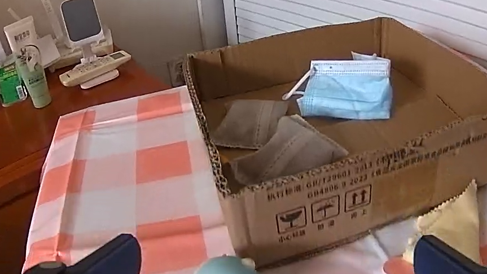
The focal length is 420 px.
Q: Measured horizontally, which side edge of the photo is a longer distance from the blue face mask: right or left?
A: left
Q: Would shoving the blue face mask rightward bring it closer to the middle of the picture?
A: no
